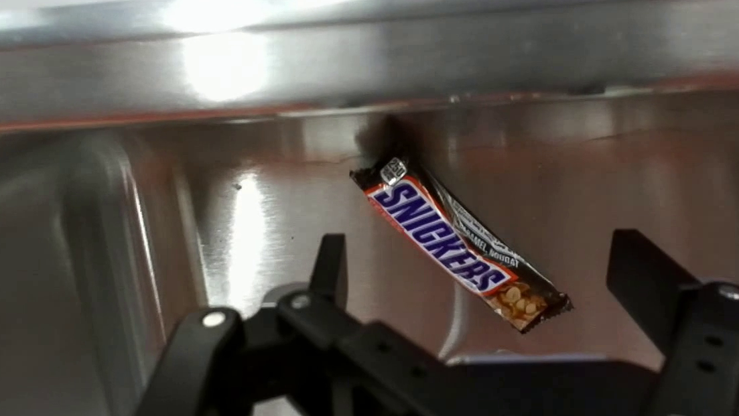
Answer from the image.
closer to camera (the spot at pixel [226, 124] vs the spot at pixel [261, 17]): spot at pixel [261, 17]
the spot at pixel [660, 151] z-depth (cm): 23.8
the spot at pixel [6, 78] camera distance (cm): 15.2
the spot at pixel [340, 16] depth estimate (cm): 13.3
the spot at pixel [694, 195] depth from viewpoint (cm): 24.1
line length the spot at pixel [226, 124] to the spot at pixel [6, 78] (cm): 11.3
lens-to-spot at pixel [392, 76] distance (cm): 13.7
